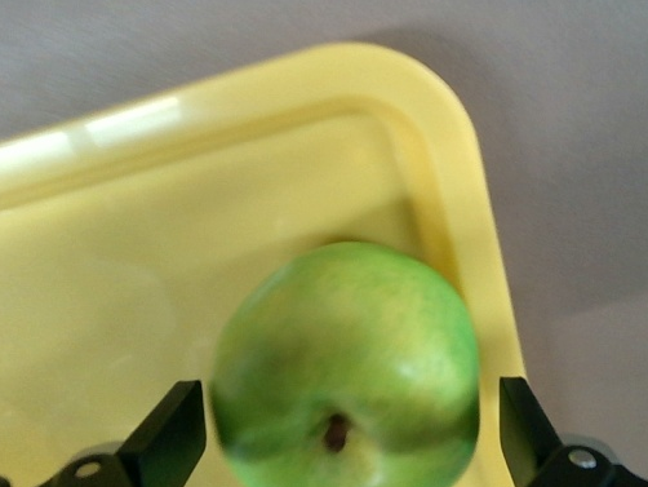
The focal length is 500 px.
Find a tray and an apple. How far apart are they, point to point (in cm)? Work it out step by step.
Tray: pixel (125, 224), depth: about 17.6 cm
Apple: pixel (346, 379), depth: about 12.8 cm
Gap across the image: about 9.0 cm
Depth gap = 17.6 - 12.8 = 4.8 cm
Total distance = sqrt(gap across the image^2 + depth gap^2) = sqrt(9.0^2 + 4.8^2) = 10.2 cm
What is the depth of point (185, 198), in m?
0.173
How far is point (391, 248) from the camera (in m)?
0.160
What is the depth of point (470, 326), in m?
0.151
